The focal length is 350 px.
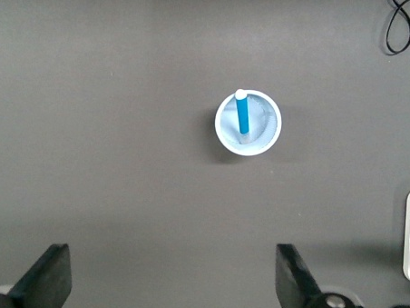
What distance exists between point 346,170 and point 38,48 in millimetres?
551

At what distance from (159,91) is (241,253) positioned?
307 mm

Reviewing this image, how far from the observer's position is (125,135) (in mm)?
580

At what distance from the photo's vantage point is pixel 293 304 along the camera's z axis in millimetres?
126

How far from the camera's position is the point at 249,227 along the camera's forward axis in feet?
1.984

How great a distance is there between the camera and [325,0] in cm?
56.0

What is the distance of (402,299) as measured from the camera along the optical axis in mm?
628

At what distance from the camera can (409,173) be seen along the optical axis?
1.968ft

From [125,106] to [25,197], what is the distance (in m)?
0.232

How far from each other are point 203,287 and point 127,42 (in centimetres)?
43.4

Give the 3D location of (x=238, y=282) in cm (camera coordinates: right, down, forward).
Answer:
(5.6, 21.8, 61.6)

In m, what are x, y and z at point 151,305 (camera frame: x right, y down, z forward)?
(-0.093, 0.262, 0.619)

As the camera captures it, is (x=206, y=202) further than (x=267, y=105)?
Yes

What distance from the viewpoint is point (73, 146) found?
0.580 m

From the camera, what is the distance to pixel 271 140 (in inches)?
19.30
